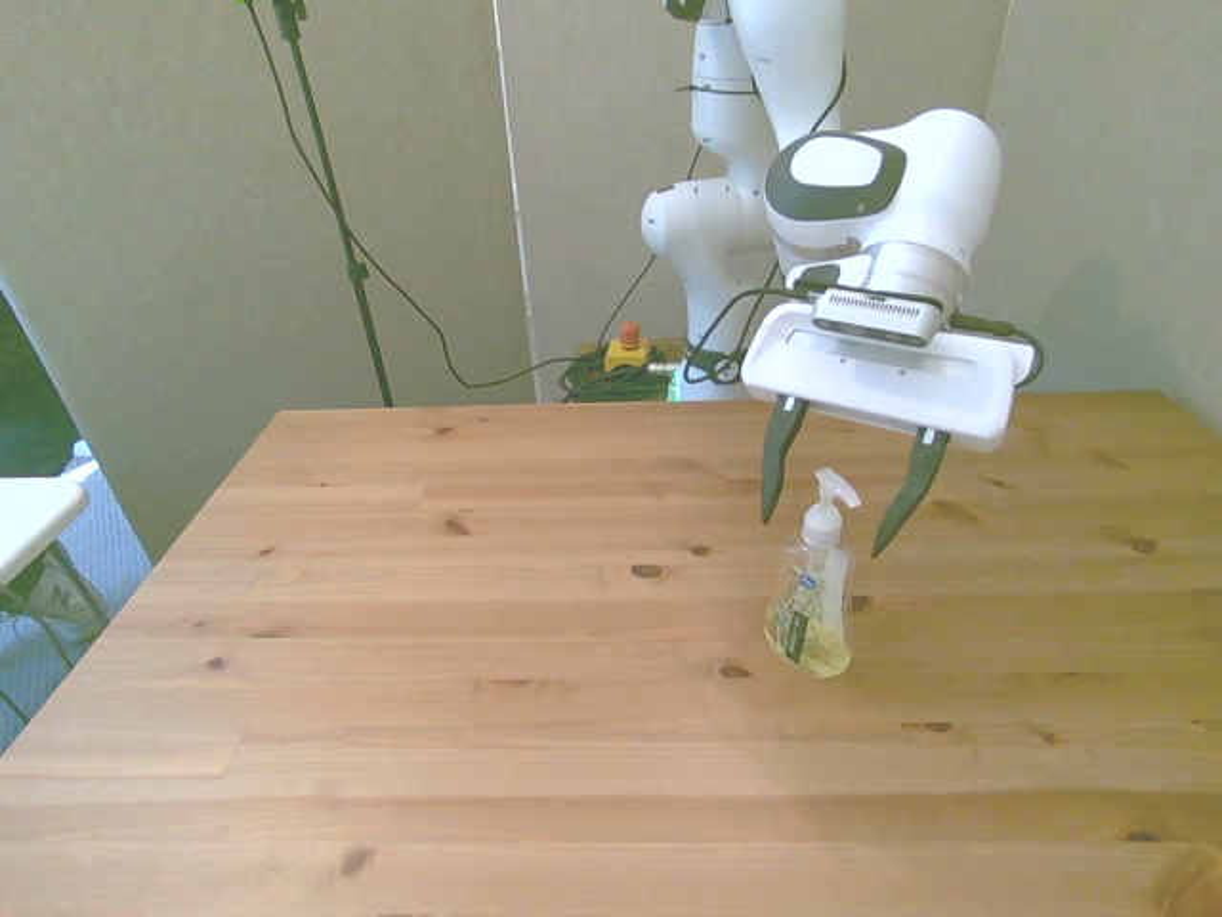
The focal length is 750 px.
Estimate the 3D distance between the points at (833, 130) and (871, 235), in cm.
8.8
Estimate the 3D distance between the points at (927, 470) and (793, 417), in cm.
10.4
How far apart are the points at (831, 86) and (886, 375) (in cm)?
33.3
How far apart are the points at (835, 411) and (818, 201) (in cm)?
16.2
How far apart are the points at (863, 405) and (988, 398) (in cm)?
8.2
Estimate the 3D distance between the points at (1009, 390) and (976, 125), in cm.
21.1
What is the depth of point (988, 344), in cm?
53.0
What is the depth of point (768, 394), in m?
0.612
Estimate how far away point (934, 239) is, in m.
0.549
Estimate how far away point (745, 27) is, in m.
0.689
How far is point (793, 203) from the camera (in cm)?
58.9
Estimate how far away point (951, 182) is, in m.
0.555
